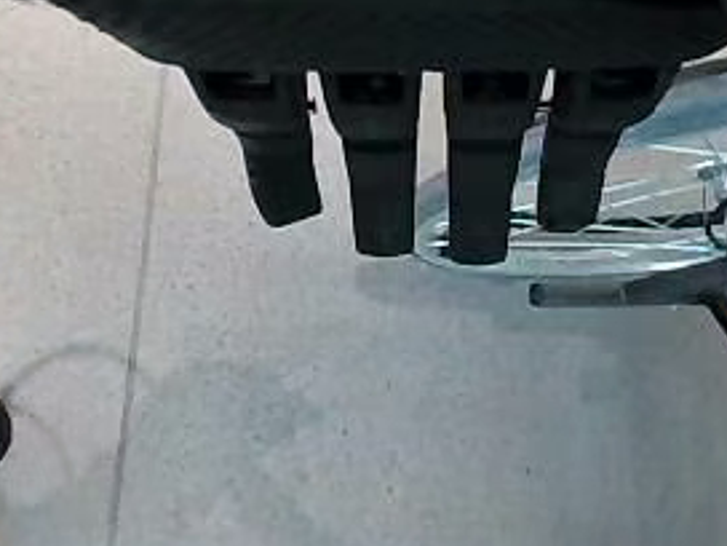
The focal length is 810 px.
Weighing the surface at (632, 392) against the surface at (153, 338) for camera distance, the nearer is the surface at (153, 338).
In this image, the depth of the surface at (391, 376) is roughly 68.4cm.
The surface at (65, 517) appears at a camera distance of 61.1cm.
